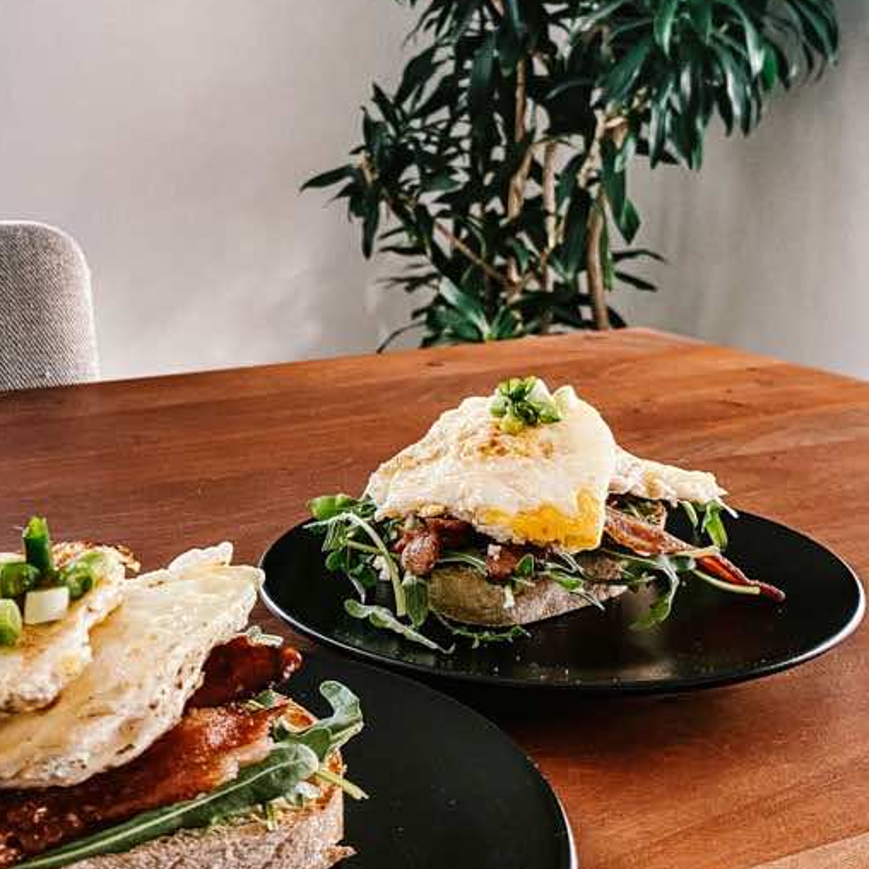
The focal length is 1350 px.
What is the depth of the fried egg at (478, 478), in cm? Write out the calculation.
Endpoints: (372, 475), (615, 473)
True size ≈ 12.7 cm
Size in pixels = √((615 - 372)² + (475 - 473)²) = 243 px
Distance = focal length · true size / size in pixels = 1350 · 12.7 / 243 = 70.6 cm
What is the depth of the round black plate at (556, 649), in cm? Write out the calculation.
Endpoints: (264, 604), (866, 593)
True size ≈ 30.1 cm
Size in pixels = √((866 - 264)² + (604 - 593)²) = 602 px
Distance = focal length · true size / size in pixels = 1350 · 30.1 / 602 = 67.5 cm
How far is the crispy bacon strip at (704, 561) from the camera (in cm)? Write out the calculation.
Endpoints: (604, 523), (782, 594)
True size ≈ 10.3 cm
Size in pixels = √((782 - 604)² + (594 - 523)²) = 192 px
Distance = focal length · true size / size in pixels = 1350 · 10.3 / 192 = 72.4 cm
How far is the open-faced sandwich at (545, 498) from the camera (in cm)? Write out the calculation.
Endpoints: (322, 551), (723, 489)
True size ≈ 21.3 cm
Size in pixels = √((723 - 322)² + (551 - 489)²) = 406 px
Distance = focal length · true size / size in pixels = 1350 · 21.3 / 406 = 70.8 cm
